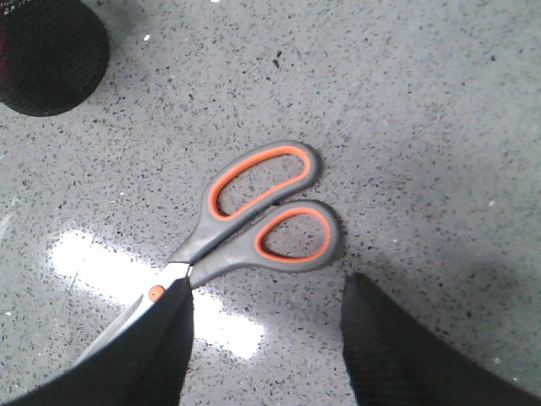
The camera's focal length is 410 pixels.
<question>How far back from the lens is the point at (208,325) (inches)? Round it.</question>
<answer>The point at (208,325) sits 9in from the camera.</answer>
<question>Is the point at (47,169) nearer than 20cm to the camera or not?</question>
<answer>No.</answer>
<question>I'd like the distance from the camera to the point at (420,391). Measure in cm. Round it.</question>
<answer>Looking through the camera, the point at (420,391) is about 6cm away.</answer>
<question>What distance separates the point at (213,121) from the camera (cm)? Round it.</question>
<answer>Along the camera's viewing axis, the point at (213,121) is 26cm out.</answer>
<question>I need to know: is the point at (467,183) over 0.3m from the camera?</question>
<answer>No.</answer>
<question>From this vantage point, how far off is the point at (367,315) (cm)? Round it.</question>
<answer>The z-distance from the camera to the point at (367,315) is 9cm.</answer>
